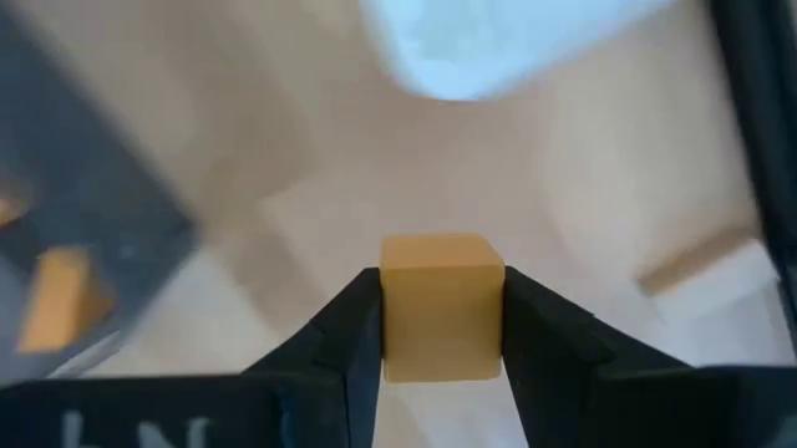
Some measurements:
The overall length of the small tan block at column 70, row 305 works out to 2 inches.
